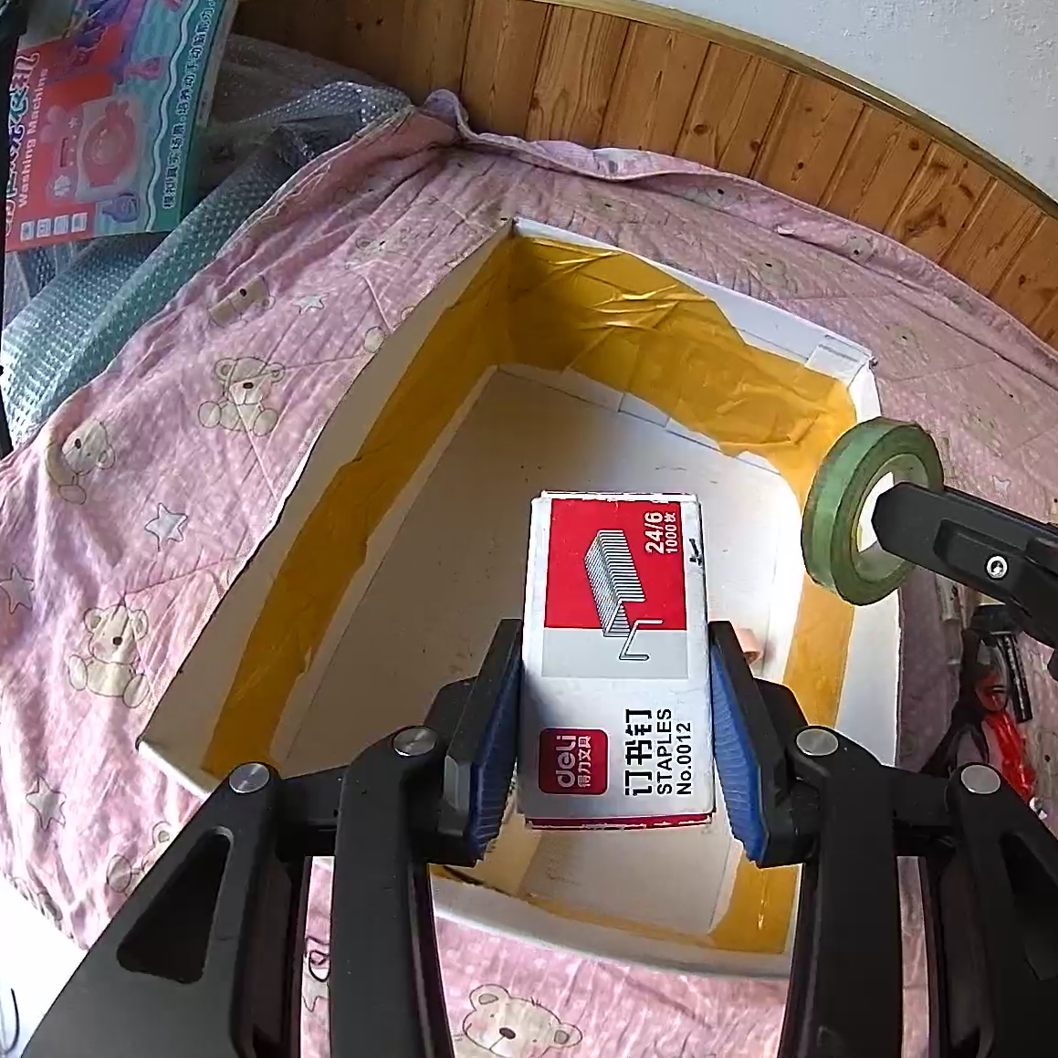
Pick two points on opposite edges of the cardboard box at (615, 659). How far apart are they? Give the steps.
True size ≈ 3.6 cm
Edge pixels: (524, 661), (707, 659)
Apparent size = sqrt((707 - 524)^2 + (661 - 659)^2) = 183 px
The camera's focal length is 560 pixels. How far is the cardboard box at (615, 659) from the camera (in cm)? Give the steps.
Distance from the camera = focal length * true size / apparent size = 560 * 3.6 / 183 = 11.0 cm
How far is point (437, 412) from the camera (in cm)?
30.1
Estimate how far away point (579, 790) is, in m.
0.094
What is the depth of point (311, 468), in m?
0.179
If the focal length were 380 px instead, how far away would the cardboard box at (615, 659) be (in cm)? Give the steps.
Distance from the camera = focal length * true size / apparent size = 380 * 3.6 / 183 = 7.5 cm
